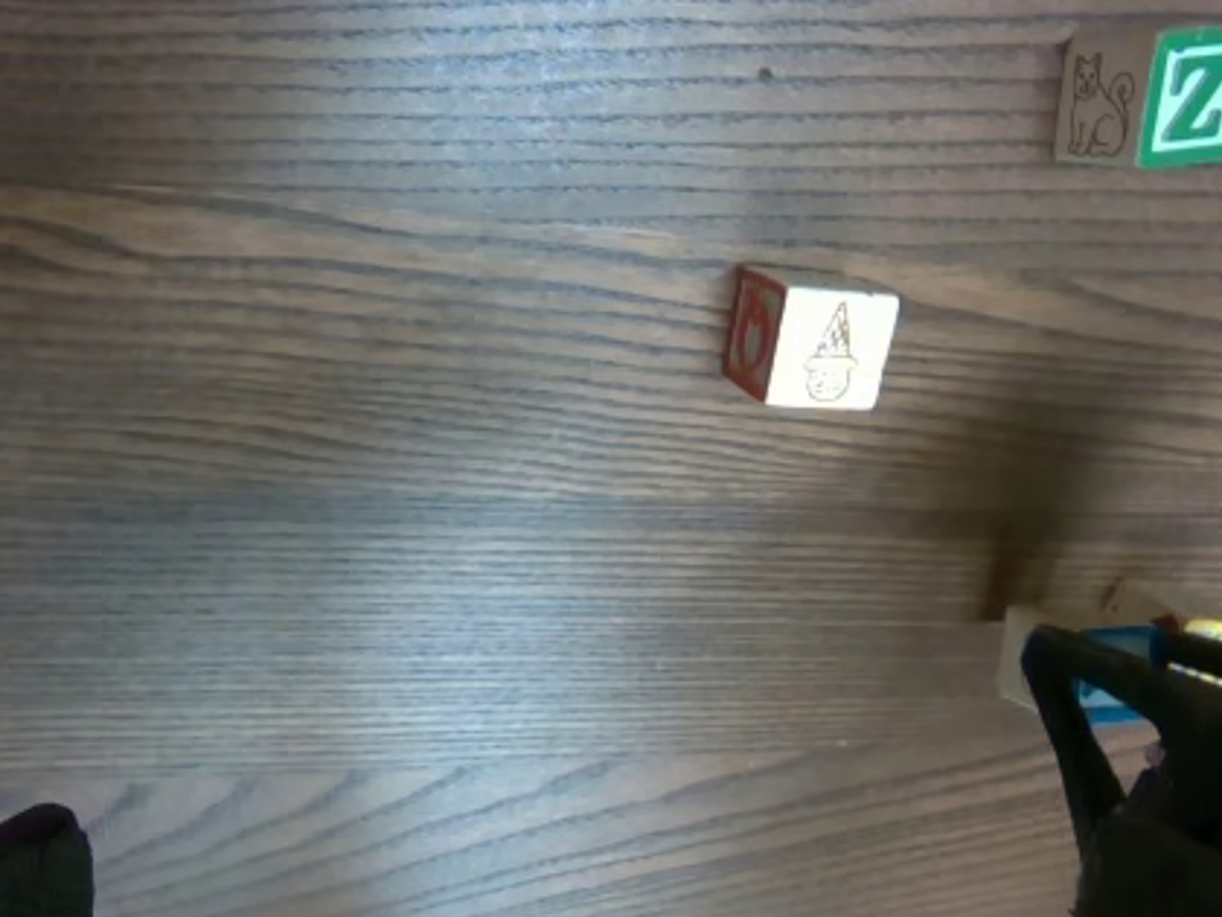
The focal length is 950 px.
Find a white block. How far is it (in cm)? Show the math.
Pixel: (816, 321)
Edges: (732, 328), (884, 355)
Apparent size = √((884 − 732)² + (355 − 328)²) = 154 px
Real size ≈ 3.8 cm
Depth = focal length × real size / apparent size = 950 × 3.8 / 154 = 23.4 cm
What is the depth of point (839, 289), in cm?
22.4
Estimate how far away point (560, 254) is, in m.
0.235
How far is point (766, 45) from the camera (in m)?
0.226
